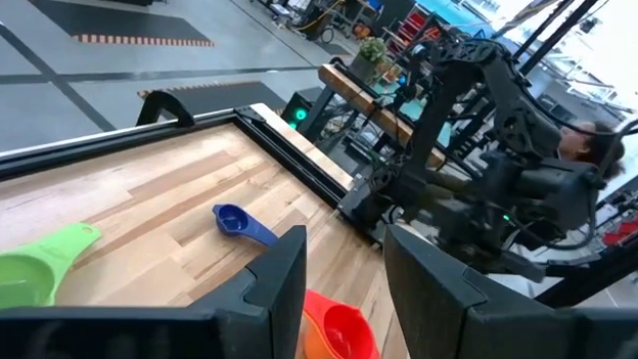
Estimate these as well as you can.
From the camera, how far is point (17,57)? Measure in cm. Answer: 179 cm
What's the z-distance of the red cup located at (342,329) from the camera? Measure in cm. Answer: 44 cm
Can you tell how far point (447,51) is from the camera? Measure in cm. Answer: 63 cm
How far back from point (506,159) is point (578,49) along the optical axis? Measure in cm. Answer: 361 cm
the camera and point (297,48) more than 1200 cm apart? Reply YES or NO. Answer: NO
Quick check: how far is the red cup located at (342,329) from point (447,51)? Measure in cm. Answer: 53 cm
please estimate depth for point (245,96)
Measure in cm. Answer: 298 cm
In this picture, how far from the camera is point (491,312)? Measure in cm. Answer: 5 cm
